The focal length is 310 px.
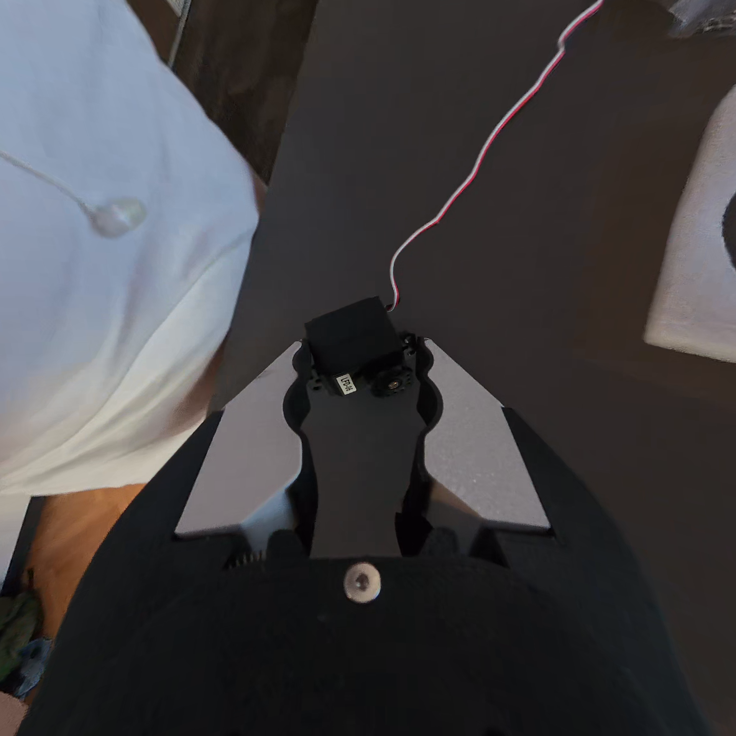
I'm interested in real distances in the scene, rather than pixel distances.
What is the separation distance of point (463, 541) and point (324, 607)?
0.033m

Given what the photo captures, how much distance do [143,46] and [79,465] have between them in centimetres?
24.1

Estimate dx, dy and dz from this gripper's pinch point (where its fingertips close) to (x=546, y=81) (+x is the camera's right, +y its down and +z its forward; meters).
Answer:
(0.101, -0.146, 0.019)

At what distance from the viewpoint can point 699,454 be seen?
0.125 meters

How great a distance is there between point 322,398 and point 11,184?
152 mm

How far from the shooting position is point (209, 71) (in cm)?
197.3

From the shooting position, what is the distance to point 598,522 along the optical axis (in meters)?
0.063

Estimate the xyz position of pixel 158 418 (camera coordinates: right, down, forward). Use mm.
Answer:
(-137, 33, 202)

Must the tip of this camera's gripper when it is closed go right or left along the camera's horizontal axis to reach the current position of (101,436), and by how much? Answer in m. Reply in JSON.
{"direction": "left", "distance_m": 0.156}

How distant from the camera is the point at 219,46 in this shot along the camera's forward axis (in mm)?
1984

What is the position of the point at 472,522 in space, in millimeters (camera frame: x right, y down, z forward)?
(21, 32, 64)

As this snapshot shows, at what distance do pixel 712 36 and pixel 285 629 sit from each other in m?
0.287

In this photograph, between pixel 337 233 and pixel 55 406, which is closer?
pixel 55 406

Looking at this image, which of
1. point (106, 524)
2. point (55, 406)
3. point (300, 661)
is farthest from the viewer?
point (106, 524)

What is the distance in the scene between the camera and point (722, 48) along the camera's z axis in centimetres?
14.8

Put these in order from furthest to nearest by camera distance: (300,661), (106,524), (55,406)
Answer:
1. (106,524)
2. (55,406)
3. (300,661)

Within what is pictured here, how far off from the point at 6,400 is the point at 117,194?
0.339 ft

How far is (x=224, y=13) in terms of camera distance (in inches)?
79.39

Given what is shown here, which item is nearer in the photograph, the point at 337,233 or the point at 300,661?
the point at 300,661

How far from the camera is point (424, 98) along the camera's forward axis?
0.194 m

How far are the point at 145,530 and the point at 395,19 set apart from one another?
318mm

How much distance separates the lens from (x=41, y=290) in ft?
0.420

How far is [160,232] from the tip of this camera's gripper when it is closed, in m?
0.122

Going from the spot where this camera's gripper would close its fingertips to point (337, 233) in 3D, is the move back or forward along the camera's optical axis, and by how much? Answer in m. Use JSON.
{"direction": "forward", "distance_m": 0.043}

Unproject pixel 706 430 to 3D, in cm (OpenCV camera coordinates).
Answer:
(13.7, 2.5, 12.5)

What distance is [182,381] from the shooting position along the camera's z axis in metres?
0.198

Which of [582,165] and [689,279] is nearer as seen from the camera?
[689,279]
